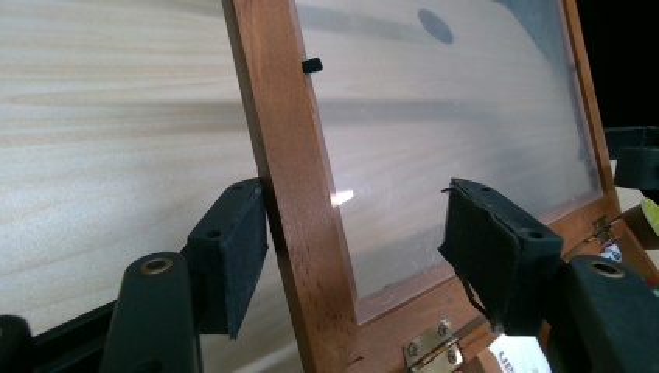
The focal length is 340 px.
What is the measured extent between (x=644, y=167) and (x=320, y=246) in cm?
21.2

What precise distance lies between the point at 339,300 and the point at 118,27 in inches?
6.96

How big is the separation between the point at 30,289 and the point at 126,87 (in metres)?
0.094

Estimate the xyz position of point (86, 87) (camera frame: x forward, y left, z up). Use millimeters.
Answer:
(148, 108, 44)

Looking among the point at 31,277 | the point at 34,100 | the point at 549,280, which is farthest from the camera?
the point at 34,100

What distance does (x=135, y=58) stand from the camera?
16.7 cm

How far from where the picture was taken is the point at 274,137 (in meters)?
0.085

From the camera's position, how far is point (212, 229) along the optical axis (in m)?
0.070

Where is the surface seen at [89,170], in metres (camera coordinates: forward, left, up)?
(0.134, 0.096, 0.007)

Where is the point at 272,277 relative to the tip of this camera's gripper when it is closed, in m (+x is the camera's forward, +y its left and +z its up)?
(0.035, 0.035, -0.033)

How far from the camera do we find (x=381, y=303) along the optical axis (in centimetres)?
10.1

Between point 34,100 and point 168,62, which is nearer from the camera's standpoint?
point 34,100

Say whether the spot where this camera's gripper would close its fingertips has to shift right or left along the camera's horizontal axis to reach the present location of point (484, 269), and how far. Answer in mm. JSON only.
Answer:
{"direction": "right", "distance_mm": 27}

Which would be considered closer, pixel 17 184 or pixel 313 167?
pixel 313 167

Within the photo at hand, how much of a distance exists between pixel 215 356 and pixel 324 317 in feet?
0.219

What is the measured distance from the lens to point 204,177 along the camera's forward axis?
0.513 ft

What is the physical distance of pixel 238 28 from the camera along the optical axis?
86 mm

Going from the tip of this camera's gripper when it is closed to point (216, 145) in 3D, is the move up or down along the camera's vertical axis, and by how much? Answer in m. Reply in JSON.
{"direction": "up", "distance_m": 0.028}

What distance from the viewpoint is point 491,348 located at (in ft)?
0.482

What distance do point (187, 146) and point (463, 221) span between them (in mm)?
128

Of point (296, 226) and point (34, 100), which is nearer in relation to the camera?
point (296, 226)

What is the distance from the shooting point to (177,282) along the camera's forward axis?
61 mm

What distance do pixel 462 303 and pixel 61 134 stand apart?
168 mm

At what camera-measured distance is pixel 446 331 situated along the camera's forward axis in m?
0.122

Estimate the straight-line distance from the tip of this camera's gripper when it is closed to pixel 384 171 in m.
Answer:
0.107

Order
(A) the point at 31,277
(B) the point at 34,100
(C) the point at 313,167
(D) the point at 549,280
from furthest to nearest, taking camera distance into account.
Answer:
(B) the point at 34,100 > (A) the point at 31,277 > (C) the point at 313,167 > (D) the point at 549,280

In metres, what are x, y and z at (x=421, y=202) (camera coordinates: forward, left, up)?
(0.220, -0.060, -0.010)
